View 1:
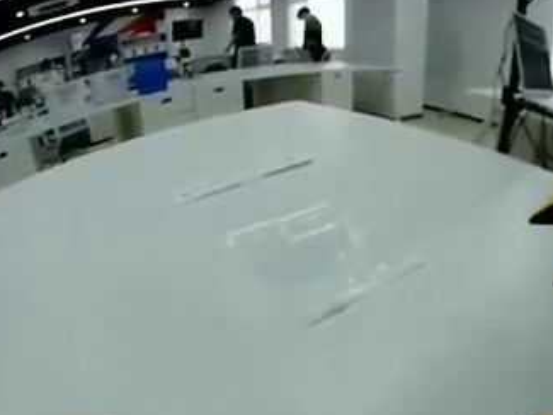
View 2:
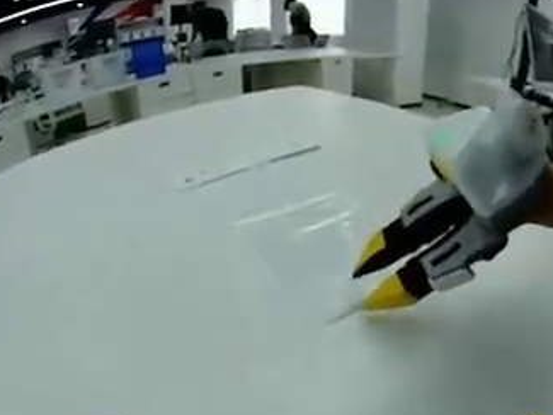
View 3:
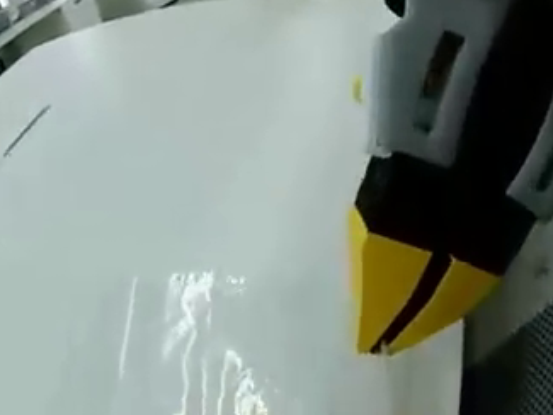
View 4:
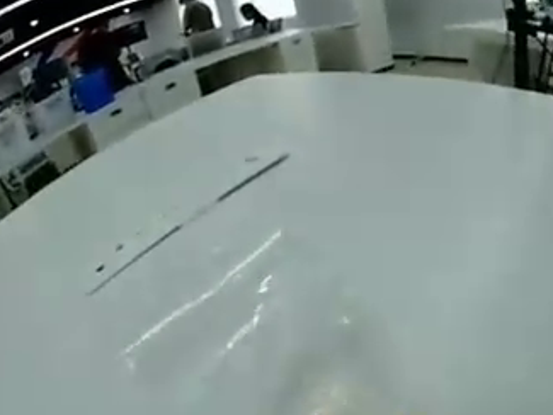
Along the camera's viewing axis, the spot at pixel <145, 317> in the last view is 278 mm out.
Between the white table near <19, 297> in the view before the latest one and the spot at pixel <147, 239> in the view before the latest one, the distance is 133 mm.
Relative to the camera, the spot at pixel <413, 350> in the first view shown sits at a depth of 280 mm.
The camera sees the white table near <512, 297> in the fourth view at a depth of 197 mm.
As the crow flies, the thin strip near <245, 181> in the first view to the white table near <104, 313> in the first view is 367 mm.
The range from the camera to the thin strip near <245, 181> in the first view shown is 658 mm.
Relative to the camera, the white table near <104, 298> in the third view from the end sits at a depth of 345 mm.
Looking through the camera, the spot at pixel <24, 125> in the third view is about 478 mm away.
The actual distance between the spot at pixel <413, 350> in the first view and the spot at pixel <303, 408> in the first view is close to 112 mm.
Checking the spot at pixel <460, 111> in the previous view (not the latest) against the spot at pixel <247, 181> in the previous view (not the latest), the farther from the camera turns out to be the spot at pixel <247, 181> in the previous view (not the latest).
